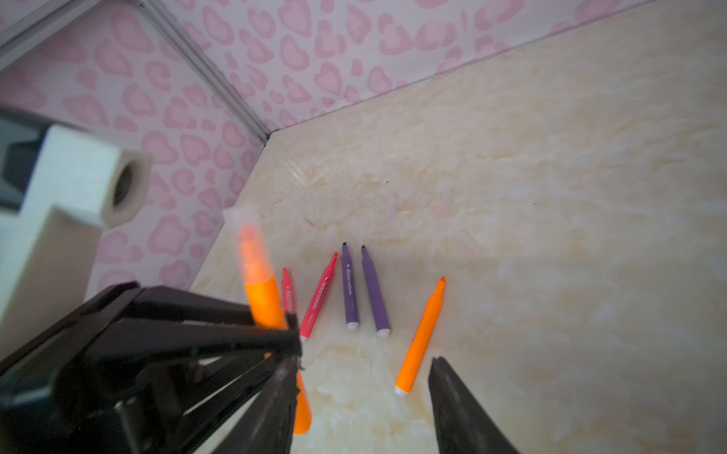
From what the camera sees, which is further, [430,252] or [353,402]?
[430,252]

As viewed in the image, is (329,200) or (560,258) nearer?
(560,258)

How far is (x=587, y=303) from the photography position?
226 mm

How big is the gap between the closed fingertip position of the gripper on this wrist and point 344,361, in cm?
23.3

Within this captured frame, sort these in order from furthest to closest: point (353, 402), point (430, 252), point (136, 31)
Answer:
1. point (136, 31)
2. point (430, 252)
3. point (353, 402)

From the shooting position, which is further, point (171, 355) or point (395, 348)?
point (395, 348)

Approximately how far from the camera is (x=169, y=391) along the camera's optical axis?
0.115 metres

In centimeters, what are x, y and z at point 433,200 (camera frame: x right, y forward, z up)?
(10.3, 36.0, 3.6)

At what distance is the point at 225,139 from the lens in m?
0.710

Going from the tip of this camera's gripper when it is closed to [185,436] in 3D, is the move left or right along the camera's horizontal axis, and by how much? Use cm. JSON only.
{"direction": "left", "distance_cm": 7.8}

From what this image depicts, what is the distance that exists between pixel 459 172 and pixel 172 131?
64.8cm

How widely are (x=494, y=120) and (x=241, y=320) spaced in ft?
1.351

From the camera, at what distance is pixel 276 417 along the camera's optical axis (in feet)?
0.239

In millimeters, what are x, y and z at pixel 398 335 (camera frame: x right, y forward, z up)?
(42, 291, -115)

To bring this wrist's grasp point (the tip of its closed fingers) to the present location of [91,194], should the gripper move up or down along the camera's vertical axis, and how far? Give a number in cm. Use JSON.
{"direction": "up", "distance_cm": 6.2}

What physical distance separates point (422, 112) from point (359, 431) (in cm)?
46.3

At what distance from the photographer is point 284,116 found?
0.737 m

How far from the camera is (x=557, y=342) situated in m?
0.223

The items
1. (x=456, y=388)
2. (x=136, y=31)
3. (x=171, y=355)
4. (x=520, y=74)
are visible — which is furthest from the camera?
(x=136, y=31)

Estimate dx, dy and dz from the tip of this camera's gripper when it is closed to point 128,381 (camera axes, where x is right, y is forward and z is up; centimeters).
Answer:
(-8.9, 0.4, -0.5)

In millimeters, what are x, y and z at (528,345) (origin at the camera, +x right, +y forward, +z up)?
(153, 232, -100)

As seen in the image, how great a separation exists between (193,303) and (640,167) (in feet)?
1.334

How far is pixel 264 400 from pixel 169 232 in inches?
26.24

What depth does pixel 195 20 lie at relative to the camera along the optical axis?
575mm

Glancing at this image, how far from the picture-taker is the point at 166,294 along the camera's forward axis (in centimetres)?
13.4

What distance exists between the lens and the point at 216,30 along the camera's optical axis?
58.1 centimetres

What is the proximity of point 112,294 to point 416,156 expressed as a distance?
1.274 feet
